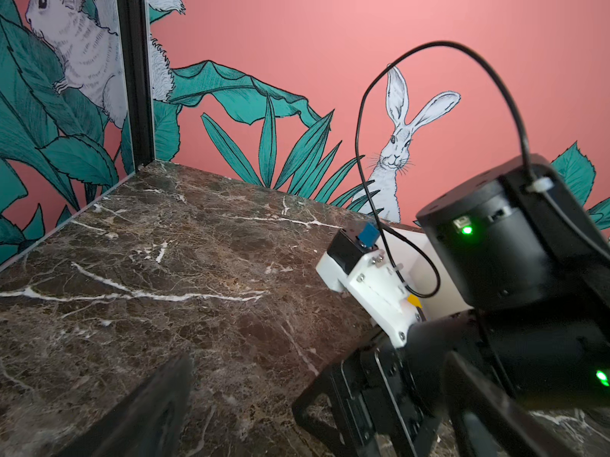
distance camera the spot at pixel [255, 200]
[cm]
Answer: 52.7 cm
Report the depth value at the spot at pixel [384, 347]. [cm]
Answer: 17.3 cm
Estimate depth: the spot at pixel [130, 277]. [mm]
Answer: 324 mm
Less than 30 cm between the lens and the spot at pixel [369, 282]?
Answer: yes
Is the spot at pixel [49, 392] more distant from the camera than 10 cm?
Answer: yes
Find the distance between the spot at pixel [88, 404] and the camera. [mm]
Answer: 223 mm
